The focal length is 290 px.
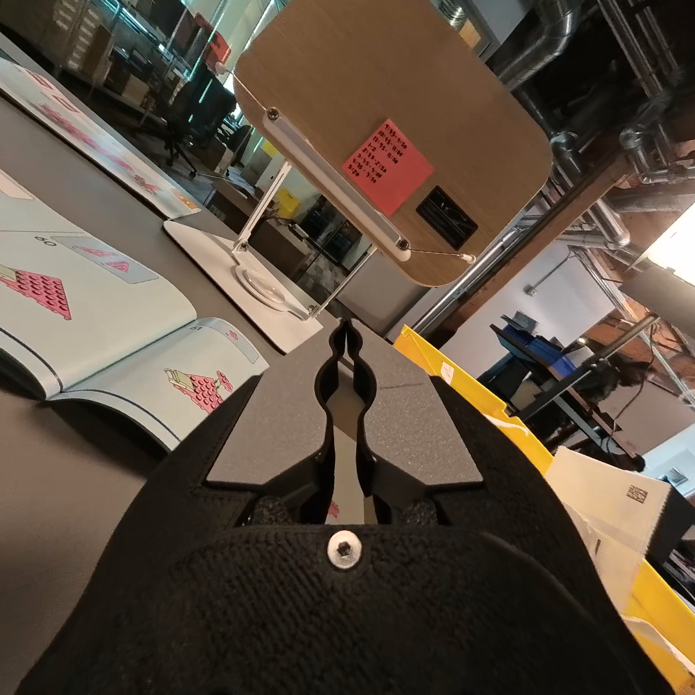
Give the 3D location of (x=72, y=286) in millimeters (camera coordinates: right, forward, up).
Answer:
(-156, 165, 35)

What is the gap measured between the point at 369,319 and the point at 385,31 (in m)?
3.990

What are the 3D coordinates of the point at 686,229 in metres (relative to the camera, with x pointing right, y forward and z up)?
(0.616, 0.529, 0.214)

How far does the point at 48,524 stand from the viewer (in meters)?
0.100

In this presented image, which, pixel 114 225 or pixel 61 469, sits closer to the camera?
pixel 61 469

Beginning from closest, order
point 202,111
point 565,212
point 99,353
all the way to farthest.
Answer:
point 99,353, point 565,212, point 202,111

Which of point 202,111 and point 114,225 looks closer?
point 114,225

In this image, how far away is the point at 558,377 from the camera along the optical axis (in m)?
1.824

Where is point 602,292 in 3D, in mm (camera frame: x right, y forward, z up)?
(4220, 4832, 915)

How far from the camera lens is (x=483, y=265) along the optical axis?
174.09 inches

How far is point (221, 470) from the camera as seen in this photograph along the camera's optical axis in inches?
2.65

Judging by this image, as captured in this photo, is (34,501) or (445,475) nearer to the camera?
(445,475)

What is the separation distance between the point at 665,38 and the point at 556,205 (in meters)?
1.070

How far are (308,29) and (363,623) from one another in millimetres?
472

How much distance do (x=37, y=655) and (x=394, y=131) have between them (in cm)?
43.7

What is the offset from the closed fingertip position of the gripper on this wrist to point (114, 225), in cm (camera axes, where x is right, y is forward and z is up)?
(-20.7, 10.7, 9.5)

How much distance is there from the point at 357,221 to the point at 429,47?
208 mm

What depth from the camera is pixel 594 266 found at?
414.9cm

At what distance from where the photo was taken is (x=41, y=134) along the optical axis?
0.928ft

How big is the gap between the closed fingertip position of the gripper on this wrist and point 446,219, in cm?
26.4

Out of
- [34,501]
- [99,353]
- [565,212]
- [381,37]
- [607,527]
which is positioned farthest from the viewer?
[565,212]

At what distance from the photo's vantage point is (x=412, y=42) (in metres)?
0.325

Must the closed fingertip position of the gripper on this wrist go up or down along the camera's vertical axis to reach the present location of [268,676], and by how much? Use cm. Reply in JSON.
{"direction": "down", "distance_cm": 5.6}

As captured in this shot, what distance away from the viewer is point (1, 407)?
0.372 feet

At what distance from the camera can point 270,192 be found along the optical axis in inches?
14.62

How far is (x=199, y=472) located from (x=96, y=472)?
0.090 metres

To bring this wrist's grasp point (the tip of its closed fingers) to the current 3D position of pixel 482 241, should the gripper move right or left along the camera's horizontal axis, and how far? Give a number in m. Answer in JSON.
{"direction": "right", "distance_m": 0.163}
